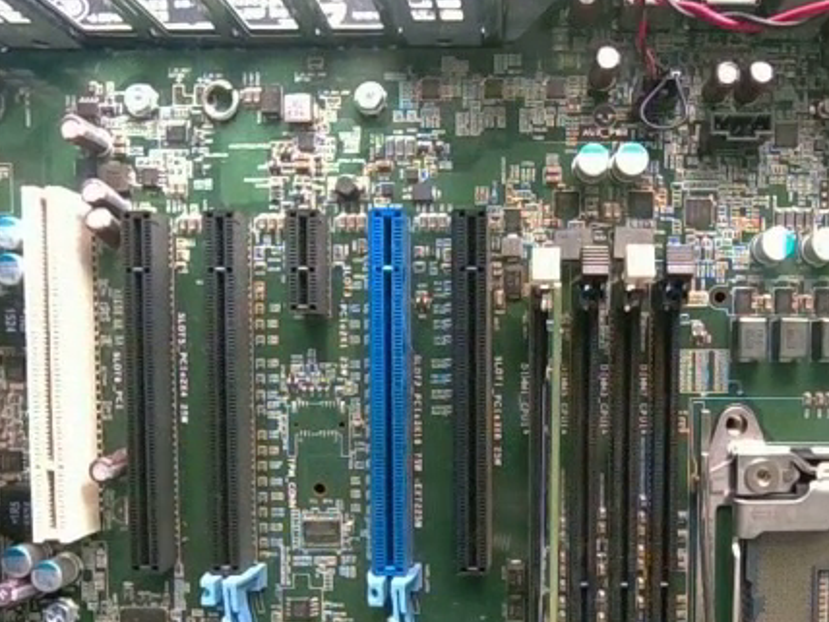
### Range to the motherboard? (Unit: metres) Just the number.
0.200

### Range to the white slot strip near <61, 367>? (Unit: metres) Just the number.
0.187

### Range to the blue slot strip near <390, 396>? (Unit: metres) Just the number.
0.193

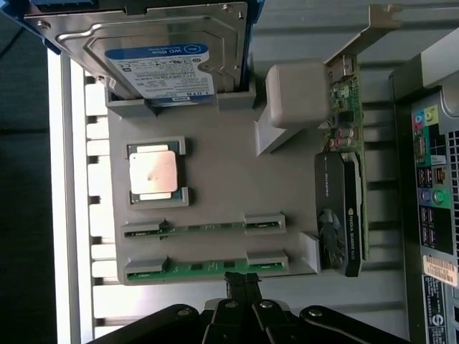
### Range to the graphics card? (Unit: metres) Just the number.
0.200

### Range to the CPU chip? (Unit: metres) Just the number.
0.256

### Range to the hard drive? (Unit: metres) Just the number.
0.168

